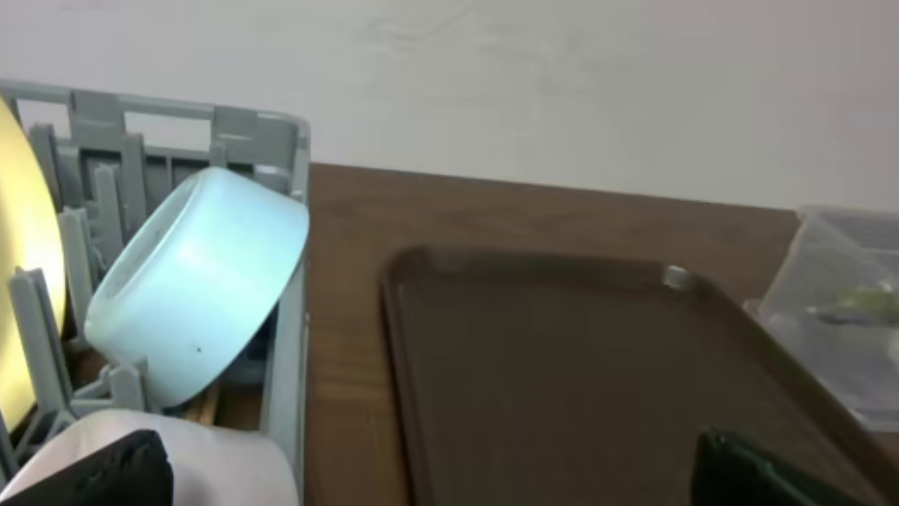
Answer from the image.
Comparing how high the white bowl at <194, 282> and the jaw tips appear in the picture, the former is higher.
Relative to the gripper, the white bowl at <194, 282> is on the left.
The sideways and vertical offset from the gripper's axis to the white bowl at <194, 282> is 92 mm left and 31 mm down.
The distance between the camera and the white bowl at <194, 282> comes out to 222 mm.
